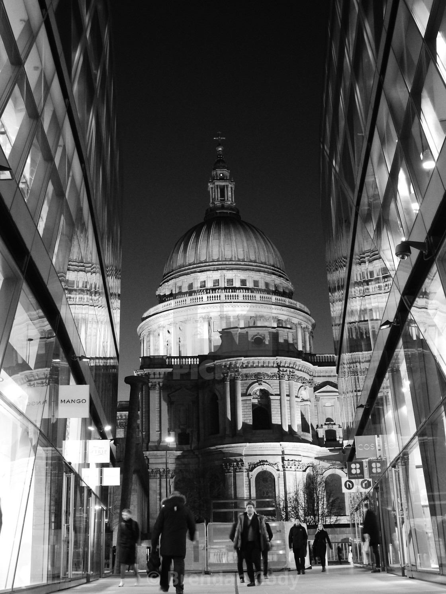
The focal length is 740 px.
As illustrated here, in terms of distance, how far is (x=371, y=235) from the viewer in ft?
70.4

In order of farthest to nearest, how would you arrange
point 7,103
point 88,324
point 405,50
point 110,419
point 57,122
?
point 110,419 > point 88,324 > point 57,122 > point 405,50 > point 7,103

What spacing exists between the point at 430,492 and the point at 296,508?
57736mm

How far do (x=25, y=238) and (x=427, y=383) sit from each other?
8.21 meters

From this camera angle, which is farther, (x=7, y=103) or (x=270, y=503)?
(x=270, y=503)

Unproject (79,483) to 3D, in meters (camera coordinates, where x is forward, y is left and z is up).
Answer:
(21.48, 4.16, -5.42)

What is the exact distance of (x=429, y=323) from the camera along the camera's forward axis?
1412 centimetres

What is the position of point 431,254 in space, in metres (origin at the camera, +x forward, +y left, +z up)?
(13.05, -3.68, 0.75)

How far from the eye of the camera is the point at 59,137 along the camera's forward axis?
16641mm

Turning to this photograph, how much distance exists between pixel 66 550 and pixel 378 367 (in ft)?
35.5

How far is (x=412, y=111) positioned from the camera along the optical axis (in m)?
13.8

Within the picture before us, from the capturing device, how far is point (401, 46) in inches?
564

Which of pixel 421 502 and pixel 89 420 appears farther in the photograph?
pixel 89 420

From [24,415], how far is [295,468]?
214 feet

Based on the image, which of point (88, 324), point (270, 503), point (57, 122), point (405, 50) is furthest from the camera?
point (270, 503)

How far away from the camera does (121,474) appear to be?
57469mm

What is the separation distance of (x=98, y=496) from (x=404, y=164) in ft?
61.7

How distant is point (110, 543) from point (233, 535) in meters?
29.3

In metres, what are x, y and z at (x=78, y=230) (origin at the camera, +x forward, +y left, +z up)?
(20.84, 4.07, 1.89)

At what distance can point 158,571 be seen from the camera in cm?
1661

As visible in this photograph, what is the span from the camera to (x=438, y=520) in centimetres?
1335

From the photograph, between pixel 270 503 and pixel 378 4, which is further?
pixel 270 503

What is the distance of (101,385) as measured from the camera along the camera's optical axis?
30078mm
